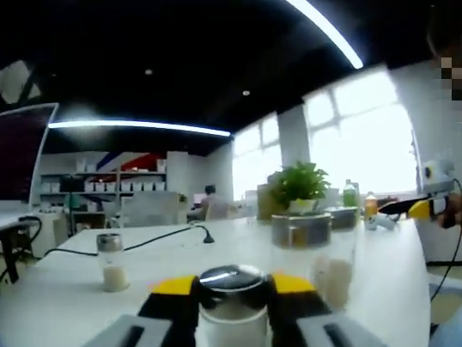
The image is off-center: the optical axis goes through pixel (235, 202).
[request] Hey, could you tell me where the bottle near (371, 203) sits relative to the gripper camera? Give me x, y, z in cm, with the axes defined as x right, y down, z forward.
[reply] (57.7, 3.0, 59.5)
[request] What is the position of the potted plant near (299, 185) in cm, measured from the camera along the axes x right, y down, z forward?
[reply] (37.1, -6.3, 98.3)
